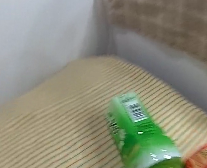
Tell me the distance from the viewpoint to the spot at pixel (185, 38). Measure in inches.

13 in.

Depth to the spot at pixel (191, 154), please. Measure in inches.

7 in.

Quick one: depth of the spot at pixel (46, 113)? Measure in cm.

33 cm.

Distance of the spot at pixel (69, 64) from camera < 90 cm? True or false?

True.

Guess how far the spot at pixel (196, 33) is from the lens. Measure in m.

0.30 m.

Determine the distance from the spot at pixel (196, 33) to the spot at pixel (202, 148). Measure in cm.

21 cm.

